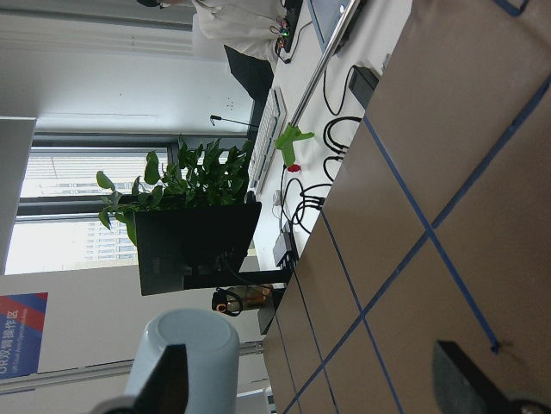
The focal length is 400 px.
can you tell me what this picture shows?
it's a sideways view of an office desk with a monitor, a keyboard, black cables and leafy green plants, next to a brown board crossed by blue cords.
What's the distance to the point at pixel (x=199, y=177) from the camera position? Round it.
Roughly 120 inches
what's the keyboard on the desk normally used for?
typing on a computer
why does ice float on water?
ice is less dense than liquid water because water expands when it freezes.
